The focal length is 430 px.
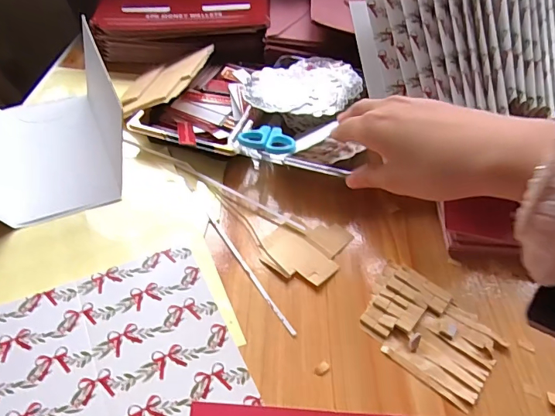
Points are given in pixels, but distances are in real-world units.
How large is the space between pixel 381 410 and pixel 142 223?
221 millimetres

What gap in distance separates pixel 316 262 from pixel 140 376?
0.484ft

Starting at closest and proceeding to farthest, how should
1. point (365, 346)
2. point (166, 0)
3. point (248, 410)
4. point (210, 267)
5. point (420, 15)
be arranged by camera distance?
point (248, 410), point (365, 346), point (210, 267), point (420, 15), point (166, 0)

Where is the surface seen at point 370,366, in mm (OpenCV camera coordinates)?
(59, 102, 281)

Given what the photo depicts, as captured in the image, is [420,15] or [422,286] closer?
[422,286]

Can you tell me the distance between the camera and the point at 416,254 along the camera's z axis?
1.147ft

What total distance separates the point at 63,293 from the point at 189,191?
5.25 inches

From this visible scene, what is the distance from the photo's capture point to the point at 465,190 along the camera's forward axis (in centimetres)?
21.9

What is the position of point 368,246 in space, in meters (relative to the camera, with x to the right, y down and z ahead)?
(0.073, 0.031, 0.352)

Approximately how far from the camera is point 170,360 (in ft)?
0.892

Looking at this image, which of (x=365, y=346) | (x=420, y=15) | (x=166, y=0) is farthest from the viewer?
(x=166, y=0)

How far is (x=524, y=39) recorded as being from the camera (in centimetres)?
33.4

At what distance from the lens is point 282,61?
1.572 ft

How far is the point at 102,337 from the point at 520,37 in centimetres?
36.8

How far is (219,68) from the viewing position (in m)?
0.487

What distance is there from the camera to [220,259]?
1.080 feet

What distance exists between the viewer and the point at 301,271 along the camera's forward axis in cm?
32.5

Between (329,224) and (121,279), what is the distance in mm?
171

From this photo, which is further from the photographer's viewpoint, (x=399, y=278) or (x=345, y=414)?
(x=399, y=278)

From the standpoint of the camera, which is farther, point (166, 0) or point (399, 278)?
point (166, 0)

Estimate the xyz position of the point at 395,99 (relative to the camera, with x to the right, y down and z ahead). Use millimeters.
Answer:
(71, -66, 268)

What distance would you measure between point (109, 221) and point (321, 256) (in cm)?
17.4

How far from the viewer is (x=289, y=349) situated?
286 millimetres
